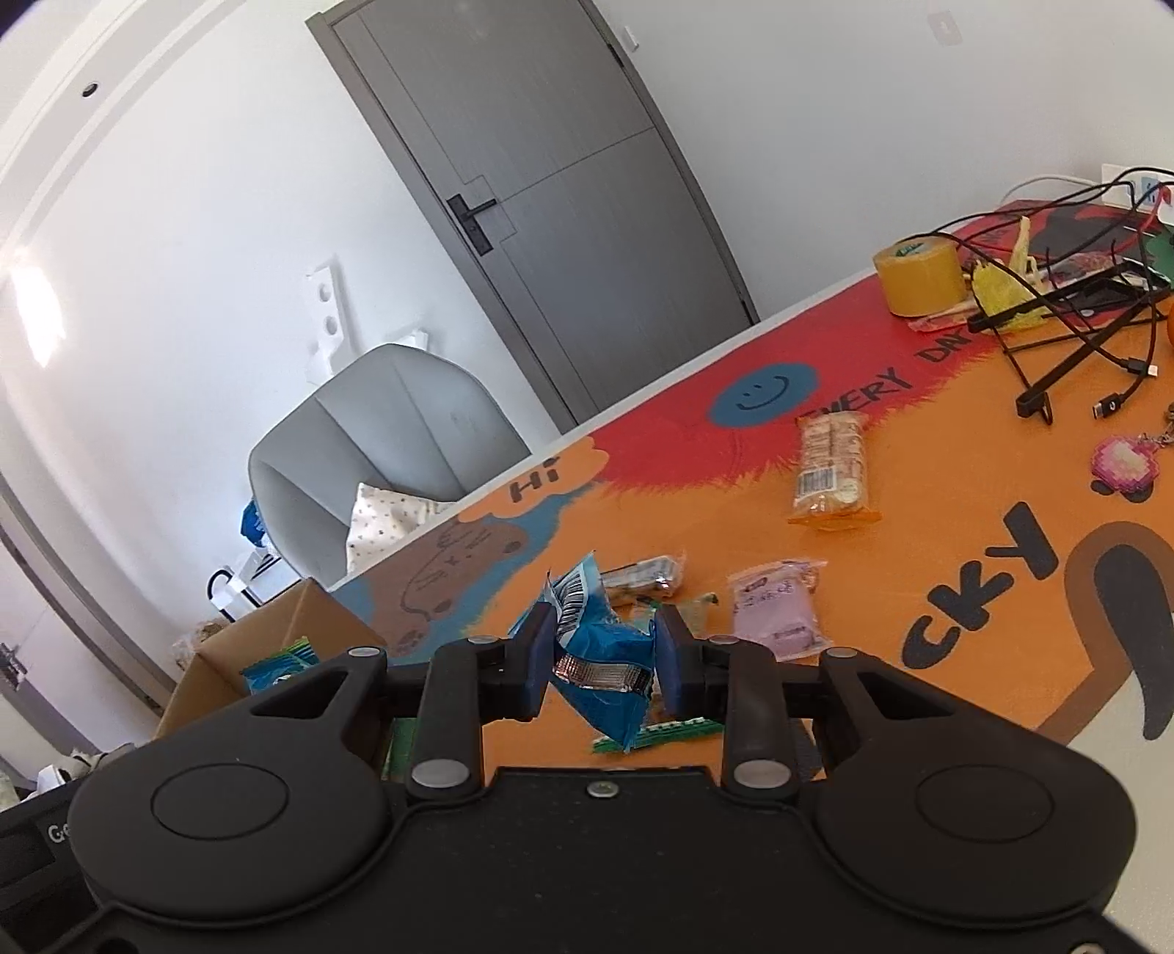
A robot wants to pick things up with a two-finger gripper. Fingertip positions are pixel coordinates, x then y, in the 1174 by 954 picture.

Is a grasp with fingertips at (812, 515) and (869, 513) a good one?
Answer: No

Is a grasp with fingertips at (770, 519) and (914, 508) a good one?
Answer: Yes

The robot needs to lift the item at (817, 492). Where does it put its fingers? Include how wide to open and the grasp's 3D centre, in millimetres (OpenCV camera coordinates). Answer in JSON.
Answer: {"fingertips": [[790, 486], [888, 471]], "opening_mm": 61, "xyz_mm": [137, -3, 299]}

